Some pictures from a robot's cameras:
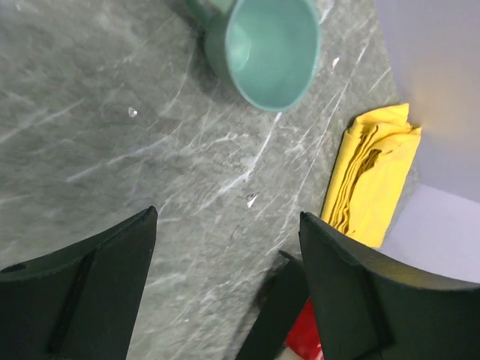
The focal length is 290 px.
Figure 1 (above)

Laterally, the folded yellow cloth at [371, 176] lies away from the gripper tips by 21.7 cm right.
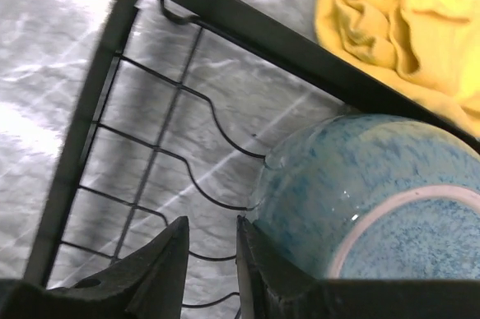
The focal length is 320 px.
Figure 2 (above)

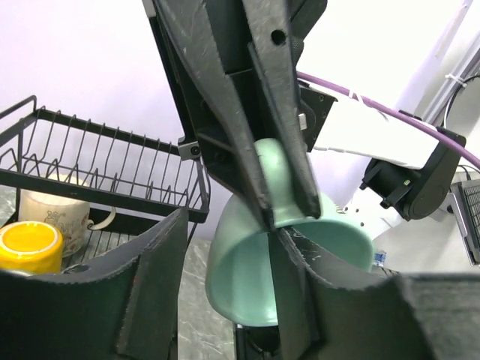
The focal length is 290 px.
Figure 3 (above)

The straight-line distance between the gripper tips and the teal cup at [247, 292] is 5.0 cm.
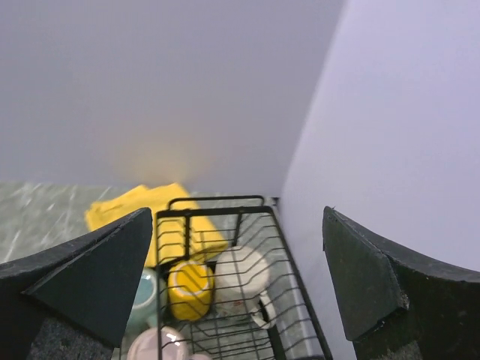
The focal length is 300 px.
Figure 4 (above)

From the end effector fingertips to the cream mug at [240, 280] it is 41.5 cm.
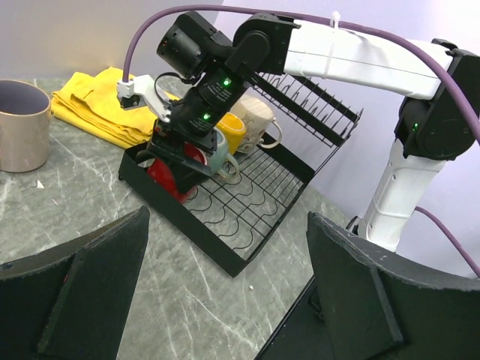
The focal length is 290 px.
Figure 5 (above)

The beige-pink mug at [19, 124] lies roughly 39.8 cm from the fingertips.
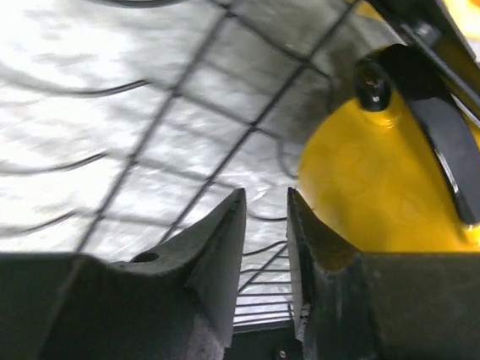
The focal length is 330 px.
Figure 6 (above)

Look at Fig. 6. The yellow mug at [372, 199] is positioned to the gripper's right.
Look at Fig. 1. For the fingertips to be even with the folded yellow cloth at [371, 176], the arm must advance 22.8 cm.
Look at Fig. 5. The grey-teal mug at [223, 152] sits 43.5 cm from the gripper's fingertips.
